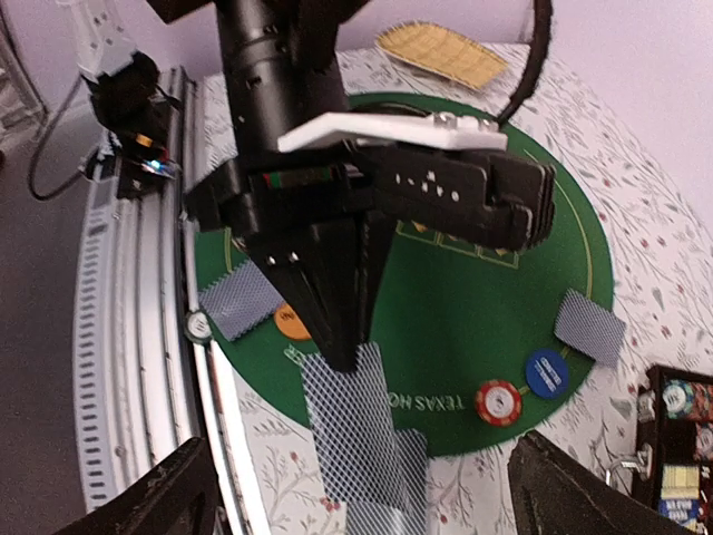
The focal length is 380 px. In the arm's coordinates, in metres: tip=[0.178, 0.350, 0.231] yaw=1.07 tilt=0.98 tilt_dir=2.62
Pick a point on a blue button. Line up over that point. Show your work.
Blue button: at (546, 370)
Going straight down, the gripper lands at: (358, 465)
Gap right in the image ~ 0.182 m
Gap up in the image ~ 0.074 m
Image right, in the arm's axes = (cos(yaw), sin(yaw)) = (cos(1.07), sin(1.07)) = (0.480, 0.877)
Image up, in the arm's axes = (-sin(yaw), cos(yaw)) = (-0.877, 0.480)
Move = gap right * image right + gap up * image up = 0.182 * (0.480, 0.877) + 0.074 * (-0.877, 0.480) = (0.022, 0.195) m
Target = tip + move = (0.178, 0.350) + (0.022, 0.195) = (0.200, 0.545) m
Distance to move = sqrt(0.022**2 + 0.195**2) = 0.196 m
Lined up to begin with (within 0.02 m)? 0.196 >= 0.02, so no
